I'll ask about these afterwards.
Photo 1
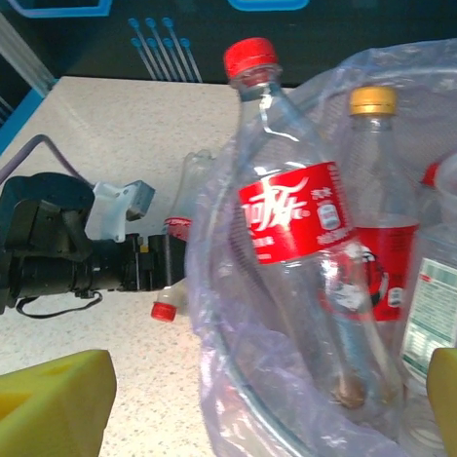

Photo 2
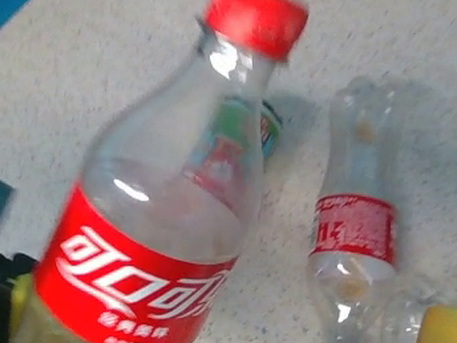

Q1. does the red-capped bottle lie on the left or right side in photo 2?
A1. left

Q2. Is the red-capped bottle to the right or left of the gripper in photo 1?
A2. right

